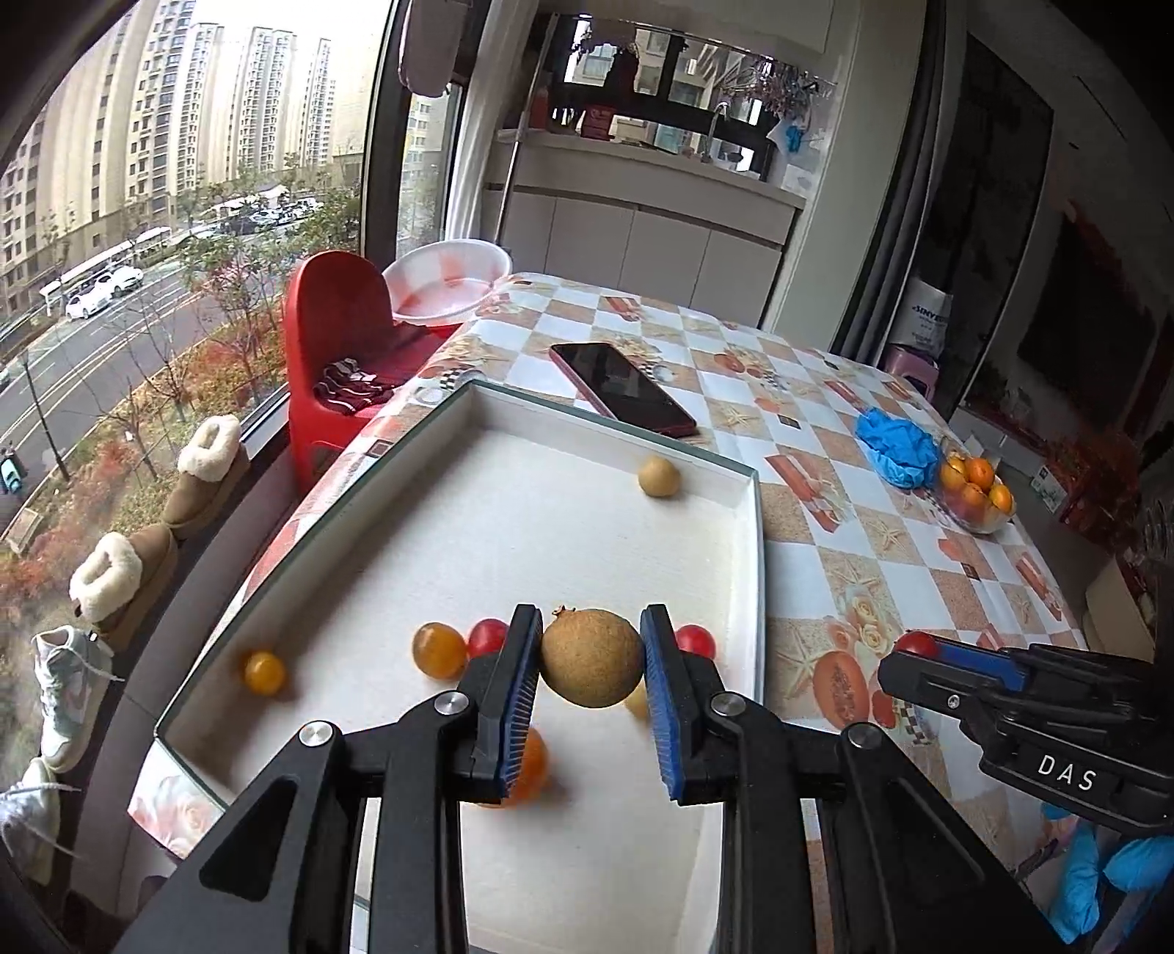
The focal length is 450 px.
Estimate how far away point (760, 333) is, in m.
0.67
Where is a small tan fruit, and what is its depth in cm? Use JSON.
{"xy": [658, 478], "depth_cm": 28.9}
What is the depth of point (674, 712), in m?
0.08
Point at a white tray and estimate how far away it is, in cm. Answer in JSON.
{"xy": [511, 498], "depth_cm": 27.1}
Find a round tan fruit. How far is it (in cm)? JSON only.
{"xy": [593, 654], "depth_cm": 10.3}
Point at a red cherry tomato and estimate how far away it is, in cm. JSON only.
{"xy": [690, 637], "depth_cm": 19.9}
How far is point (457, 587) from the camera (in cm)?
21.5
